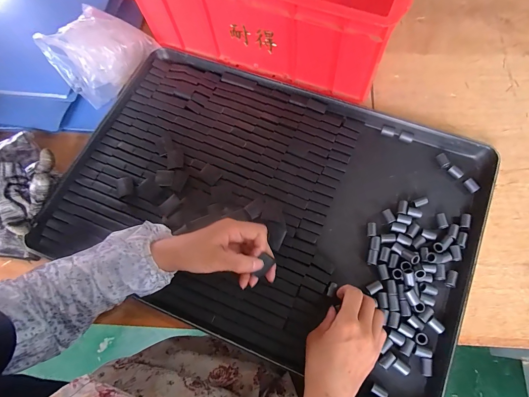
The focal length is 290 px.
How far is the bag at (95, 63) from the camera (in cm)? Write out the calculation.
Endpoints: (34, 34), (113, 101)
True span: about 16.9 cm
Apparent span = sqrt((113 - 34)^2 + (101 - 34)^2) = 104 px
Distance = focal length * true span / apparent span = 290 * 16.9 / 104 = 47.1 cm
